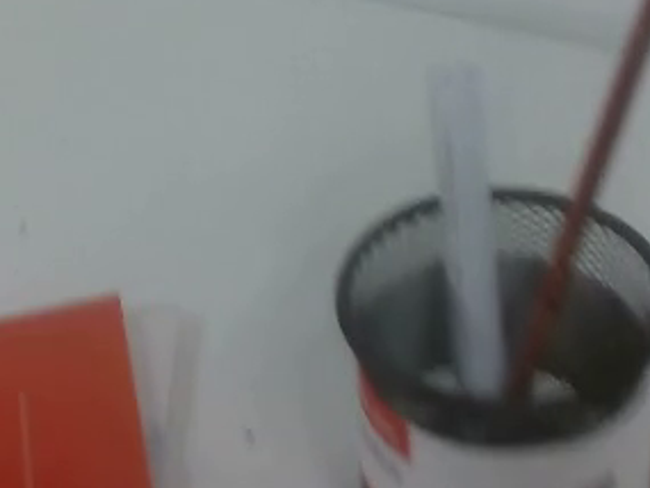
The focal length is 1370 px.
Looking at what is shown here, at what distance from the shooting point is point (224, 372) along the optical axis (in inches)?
20.53

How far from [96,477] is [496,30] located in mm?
332

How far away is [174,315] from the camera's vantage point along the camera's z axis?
0.546 meters

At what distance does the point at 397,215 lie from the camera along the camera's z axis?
0.429 m

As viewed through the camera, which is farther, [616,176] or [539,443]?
[616,176]

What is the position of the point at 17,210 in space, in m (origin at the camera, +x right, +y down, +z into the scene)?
(-0.137, -0.014, 0.605)

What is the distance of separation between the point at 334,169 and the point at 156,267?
97 mm

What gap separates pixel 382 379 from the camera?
383 millimetres

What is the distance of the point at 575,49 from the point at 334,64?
117mm

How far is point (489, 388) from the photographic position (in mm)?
379

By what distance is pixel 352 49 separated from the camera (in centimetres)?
69.2

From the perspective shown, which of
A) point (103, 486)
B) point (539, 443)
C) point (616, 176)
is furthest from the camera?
point (616, 176)

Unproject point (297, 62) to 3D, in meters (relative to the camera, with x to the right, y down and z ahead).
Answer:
(-0.013, -0.091, 0.686)

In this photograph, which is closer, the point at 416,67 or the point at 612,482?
the point at 612,482

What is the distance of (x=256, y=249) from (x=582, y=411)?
22.6 cm

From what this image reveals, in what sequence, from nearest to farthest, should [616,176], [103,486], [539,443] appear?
[539,443] < [103,486] < [616,176]

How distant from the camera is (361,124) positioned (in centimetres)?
64.0

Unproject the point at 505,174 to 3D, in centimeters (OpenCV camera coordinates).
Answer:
(7.8, -3.0, 60.4)

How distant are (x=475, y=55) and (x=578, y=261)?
29.2 cm

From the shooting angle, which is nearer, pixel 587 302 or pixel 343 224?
pixel 587 302

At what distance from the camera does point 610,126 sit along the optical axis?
39.7 centimetres

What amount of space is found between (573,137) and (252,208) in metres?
0.147

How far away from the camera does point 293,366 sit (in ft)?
1.711
